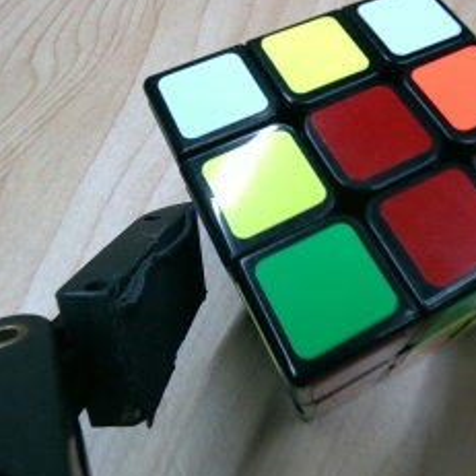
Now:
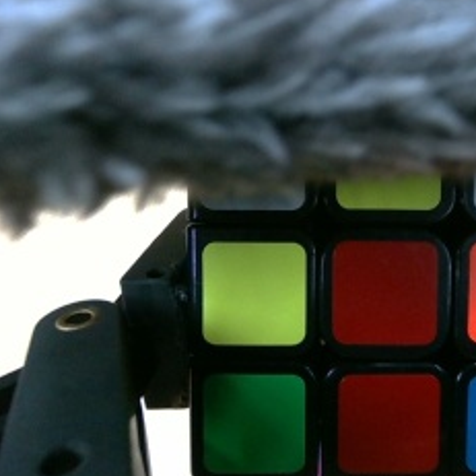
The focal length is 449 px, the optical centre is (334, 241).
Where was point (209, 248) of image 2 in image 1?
moved
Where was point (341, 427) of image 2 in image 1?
moved
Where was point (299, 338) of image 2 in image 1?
moved
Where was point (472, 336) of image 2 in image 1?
moved
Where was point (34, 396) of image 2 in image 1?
on the gripper
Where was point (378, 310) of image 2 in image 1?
moved
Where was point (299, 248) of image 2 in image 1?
moved
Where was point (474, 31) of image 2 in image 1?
moved
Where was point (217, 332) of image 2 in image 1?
moved
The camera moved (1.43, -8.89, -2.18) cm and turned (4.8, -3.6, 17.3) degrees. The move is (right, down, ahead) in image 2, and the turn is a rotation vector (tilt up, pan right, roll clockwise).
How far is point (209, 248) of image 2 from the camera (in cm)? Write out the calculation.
Match in image 1: it moved, so can't triangulate
Depth ≈ 7.3 cm
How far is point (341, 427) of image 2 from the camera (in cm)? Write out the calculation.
Match in image 1: it moved, so can't triangulate
Depth ≈ 7.4 cm
